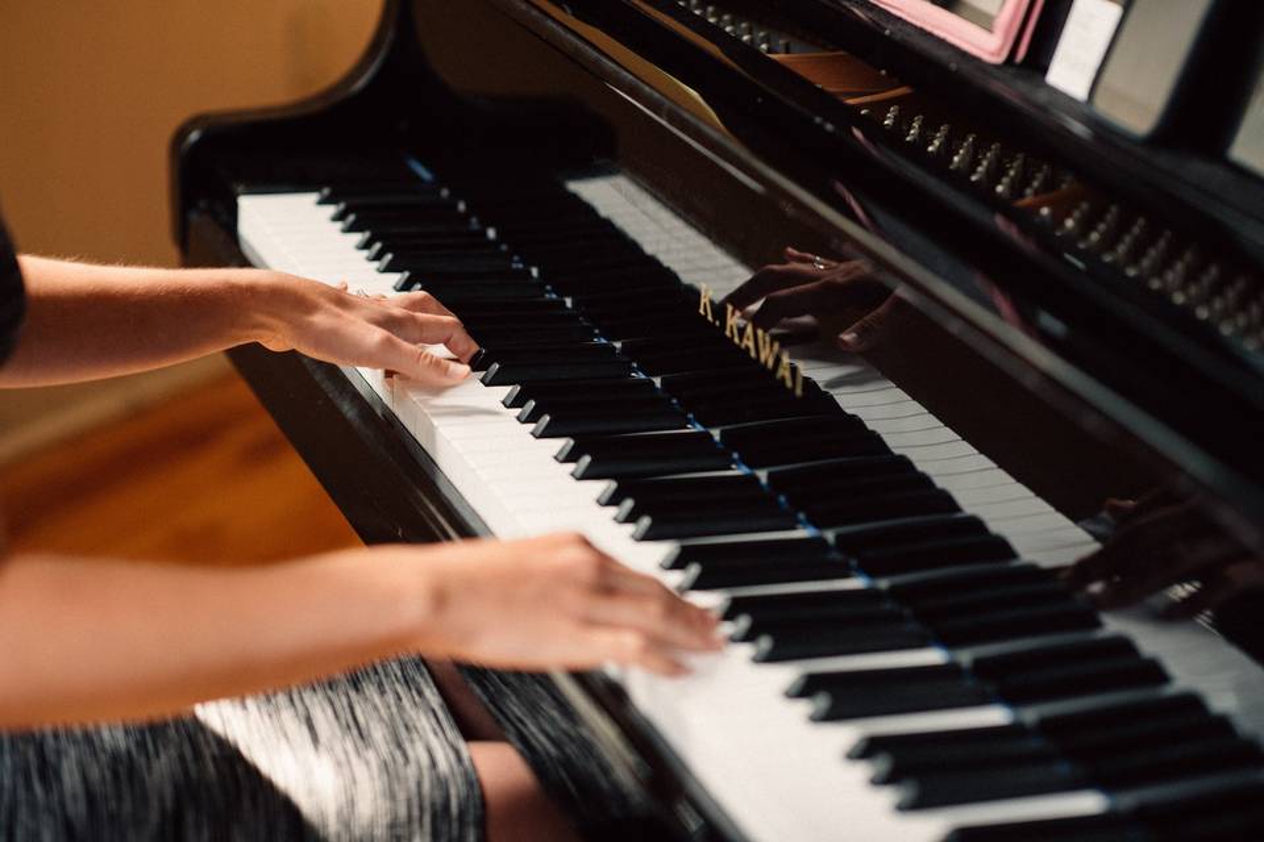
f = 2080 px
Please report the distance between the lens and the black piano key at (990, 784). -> 89.5 centimeters
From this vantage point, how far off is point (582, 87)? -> 119.6 centimeters
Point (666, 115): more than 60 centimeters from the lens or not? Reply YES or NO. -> YES
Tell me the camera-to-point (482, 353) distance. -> 121.1 centimeters
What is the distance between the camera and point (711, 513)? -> 105.0 centimeters
